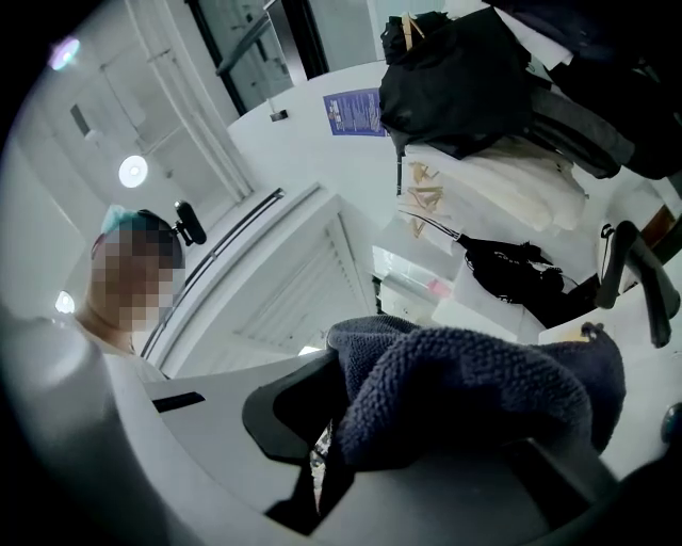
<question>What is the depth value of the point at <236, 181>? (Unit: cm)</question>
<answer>The camera is 251.7 cm from the point at <236, 181>.</answer>
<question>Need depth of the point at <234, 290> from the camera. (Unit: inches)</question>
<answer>Roughly 50.2 in.</answer>
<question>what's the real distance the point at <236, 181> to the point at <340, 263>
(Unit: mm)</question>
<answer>About 2602 mm, straight-line.</answer>
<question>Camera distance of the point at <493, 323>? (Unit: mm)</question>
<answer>Somewhere near 715 mm.</answer>
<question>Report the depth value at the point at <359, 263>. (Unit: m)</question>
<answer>The depth is 2.594 m.</answer>
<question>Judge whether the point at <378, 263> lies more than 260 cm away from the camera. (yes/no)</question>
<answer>no</answer>
